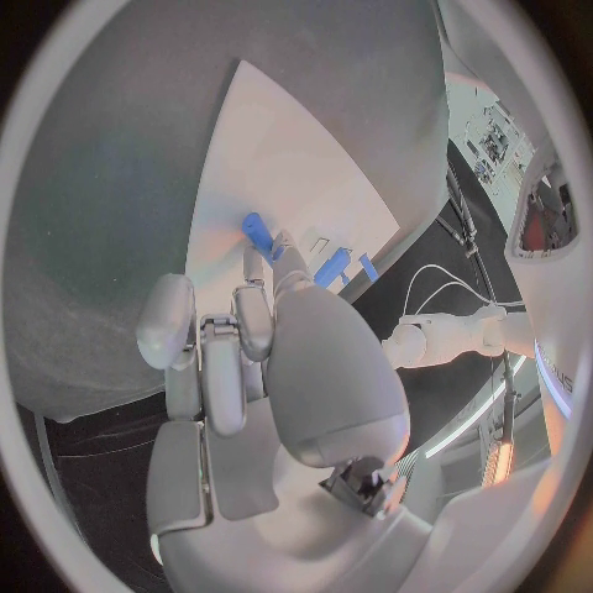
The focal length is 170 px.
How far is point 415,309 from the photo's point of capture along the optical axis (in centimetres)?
63.2

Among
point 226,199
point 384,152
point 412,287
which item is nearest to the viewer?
point 226,199

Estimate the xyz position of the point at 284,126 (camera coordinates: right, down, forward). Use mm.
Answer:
(-3, -77, 76)

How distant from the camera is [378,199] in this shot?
18.2 centimetres

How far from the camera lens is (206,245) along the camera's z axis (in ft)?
0.36

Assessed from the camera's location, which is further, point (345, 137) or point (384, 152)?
point (384, 152)

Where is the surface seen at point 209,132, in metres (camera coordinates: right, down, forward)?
(-0.040, -0.065, 0.062)

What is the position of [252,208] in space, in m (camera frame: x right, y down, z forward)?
(-0.026, -0.049, 0.108)

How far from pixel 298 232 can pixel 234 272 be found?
68mm

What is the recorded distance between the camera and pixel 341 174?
12.5 centimetres

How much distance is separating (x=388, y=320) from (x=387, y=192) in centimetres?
67.5

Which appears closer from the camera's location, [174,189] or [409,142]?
[174,189]

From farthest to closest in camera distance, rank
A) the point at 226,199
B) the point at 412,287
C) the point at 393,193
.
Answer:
the point at 412,287 → the point at 393,193 → the point at 226,199

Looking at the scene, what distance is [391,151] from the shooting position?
5.09 inches

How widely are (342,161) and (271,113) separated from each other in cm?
7.2

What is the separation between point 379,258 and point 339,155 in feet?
1.29

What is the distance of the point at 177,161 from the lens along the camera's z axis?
6.2 cm

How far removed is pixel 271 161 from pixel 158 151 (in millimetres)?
63

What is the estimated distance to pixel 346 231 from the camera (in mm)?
200

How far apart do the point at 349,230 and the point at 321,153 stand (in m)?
0.11

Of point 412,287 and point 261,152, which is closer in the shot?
point 261,152

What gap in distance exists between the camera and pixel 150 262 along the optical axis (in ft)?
0.30

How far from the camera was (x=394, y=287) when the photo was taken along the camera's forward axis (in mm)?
683
